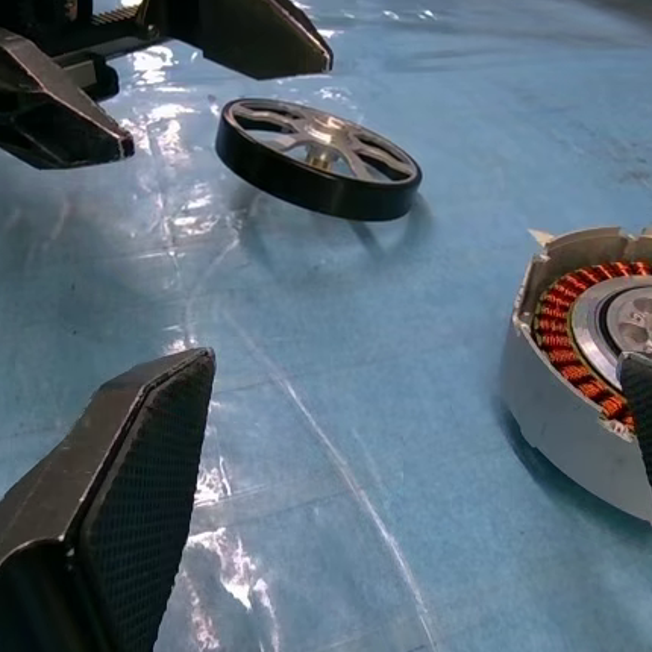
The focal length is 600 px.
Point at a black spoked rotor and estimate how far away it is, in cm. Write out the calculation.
Location: (288, 164)
Opposite edges: (220, 125), (413, 195)
Apparent size = √((413 - 220)² + (195 - 125)²) = 205 px
Actual size ≈ 7.5 cm
Depth = focal length × actual size / apparent size = 600 × 7.5 / 205 = 22.0 cm
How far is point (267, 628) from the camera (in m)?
0.120
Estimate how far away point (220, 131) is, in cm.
22.3
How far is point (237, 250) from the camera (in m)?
0.221
